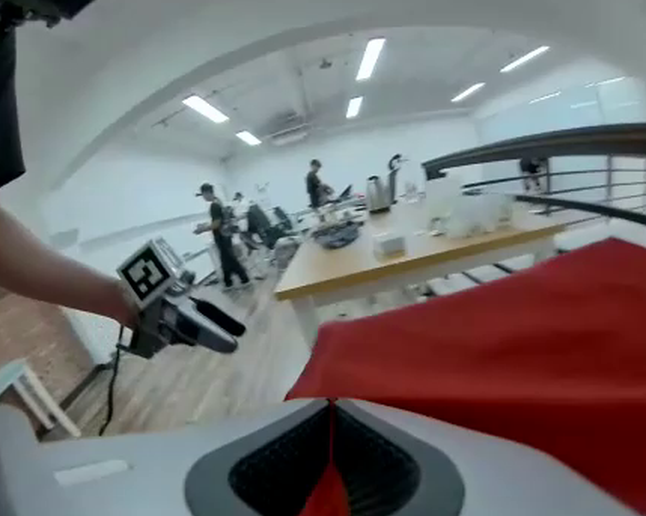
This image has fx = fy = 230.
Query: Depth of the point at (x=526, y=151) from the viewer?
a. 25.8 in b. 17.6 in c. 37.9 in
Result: a.
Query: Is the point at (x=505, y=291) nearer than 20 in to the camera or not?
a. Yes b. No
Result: a.
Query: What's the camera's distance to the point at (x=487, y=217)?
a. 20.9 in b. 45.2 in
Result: a.
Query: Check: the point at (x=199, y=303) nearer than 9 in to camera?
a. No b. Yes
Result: a.
